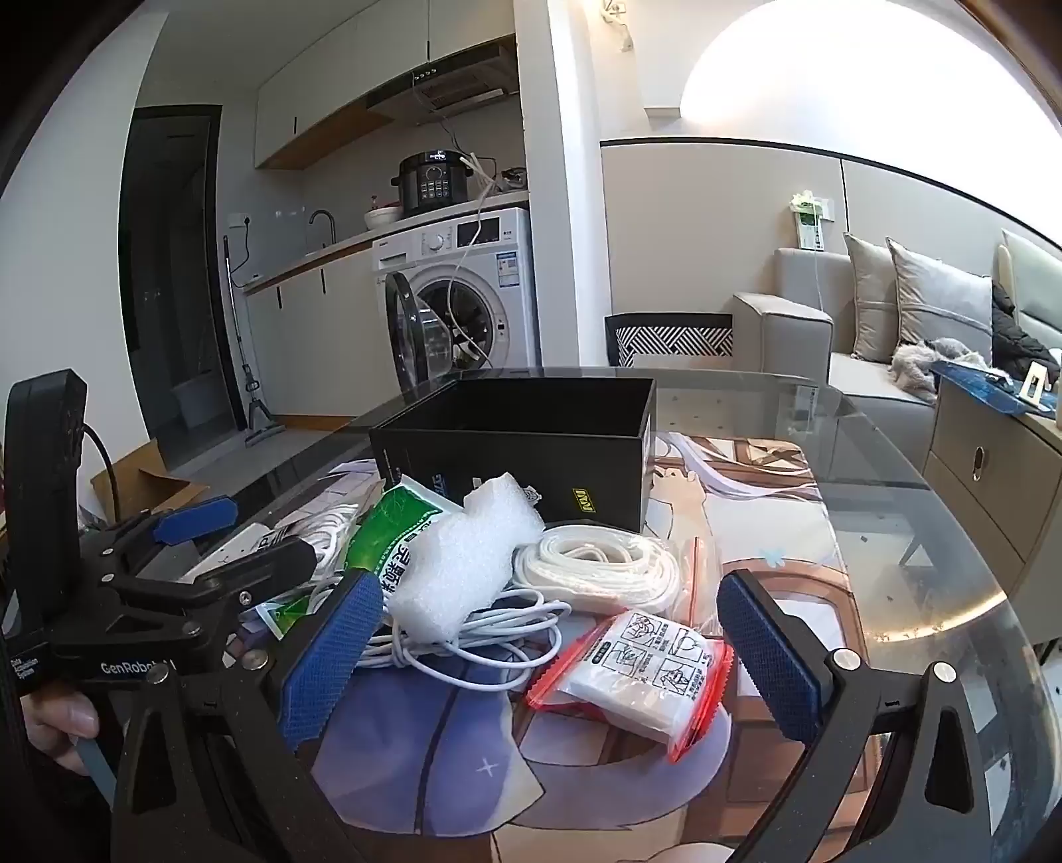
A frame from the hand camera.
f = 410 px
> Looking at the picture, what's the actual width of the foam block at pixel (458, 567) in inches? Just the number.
1.7
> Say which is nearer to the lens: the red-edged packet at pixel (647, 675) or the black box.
red-edged packet
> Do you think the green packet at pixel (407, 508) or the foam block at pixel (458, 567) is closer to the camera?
foam block
